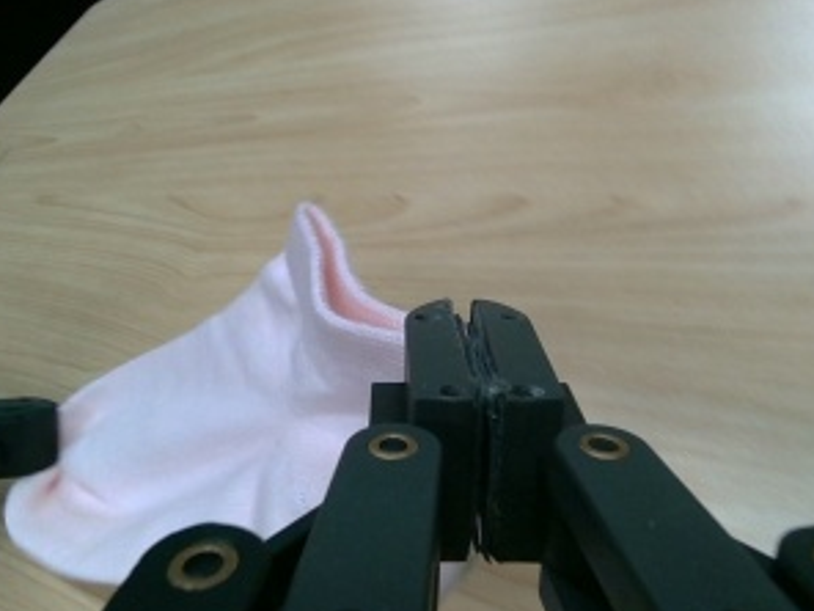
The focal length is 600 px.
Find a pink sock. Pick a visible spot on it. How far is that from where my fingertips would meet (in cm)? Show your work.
Where the fingertips would meet: at (461, 364), depth ≈ 11.2 cm
Pink sock: at (207, 433), depth ≈ 19.9 cm
Forward = object depth - fingertip depth = 19.9 - 11.2 = 8.7 cm
Right of the fingertips ≈ -7.8 cm
Down from the fingertips ≈ 2.9 cm
Total distance = √(forward² + right² + down²) = √(8.7² + (-7.8)² + 2.9²) = 12.0 cm
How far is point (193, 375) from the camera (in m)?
0.214
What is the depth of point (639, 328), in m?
0.171
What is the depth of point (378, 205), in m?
0.242
